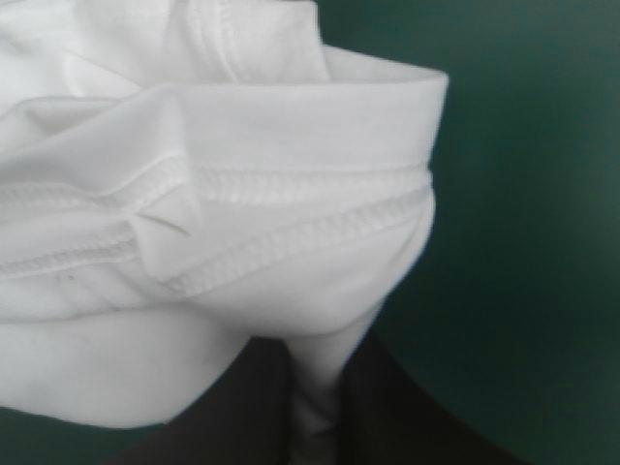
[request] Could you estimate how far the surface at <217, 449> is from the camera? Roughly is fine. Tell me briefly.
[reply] Relative to the camera, the surface at <217, 449> sits at a depth of 6 cm.
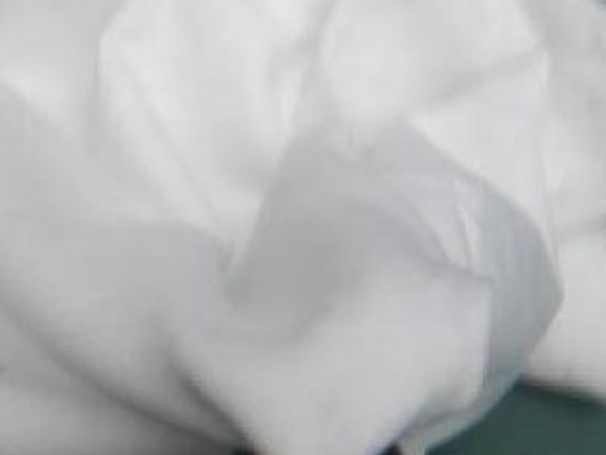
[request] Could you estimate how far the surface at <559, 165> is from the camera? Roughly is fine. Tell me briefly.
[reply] Relative to the camera, the surface at <559, 165> sits at a depth of 27 cm.
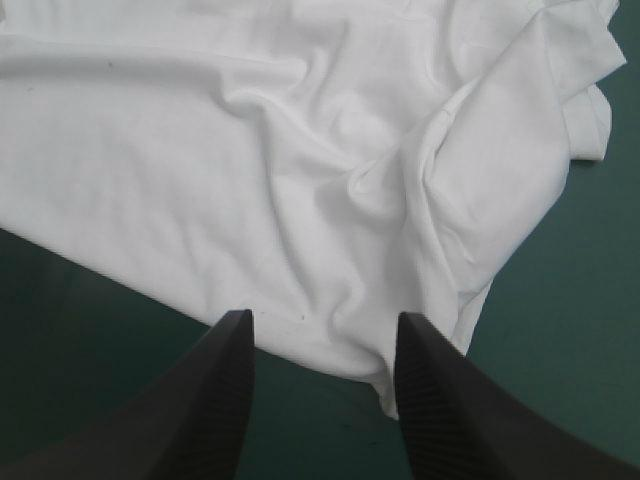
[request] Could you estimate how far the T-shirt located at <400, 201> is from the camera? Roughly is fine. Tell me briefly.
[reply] Relative to the camera, the T-shirt located at <400, 201> sits at a depth of 29 cm.
